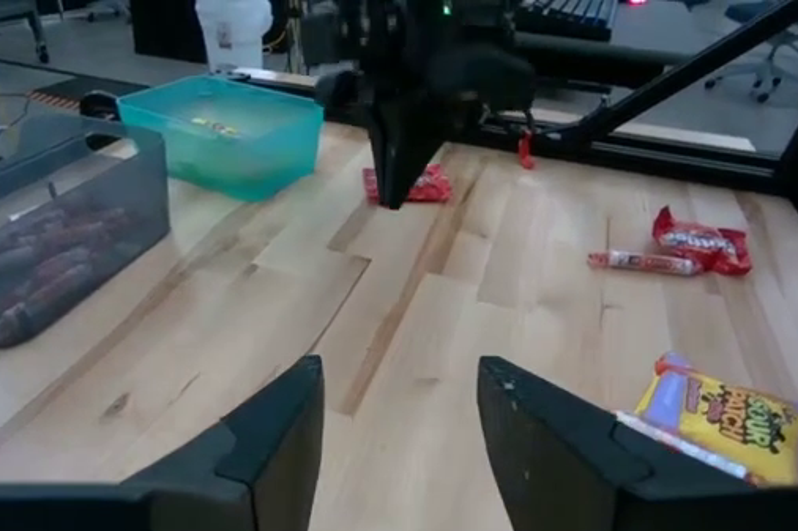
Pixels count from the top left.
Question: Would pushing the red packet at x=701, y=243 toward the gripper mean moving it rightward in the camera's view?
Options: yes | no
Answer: no

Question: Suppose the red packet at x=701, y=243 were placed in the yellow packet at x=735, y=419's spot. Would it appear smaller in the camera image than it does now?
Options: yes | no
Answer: no

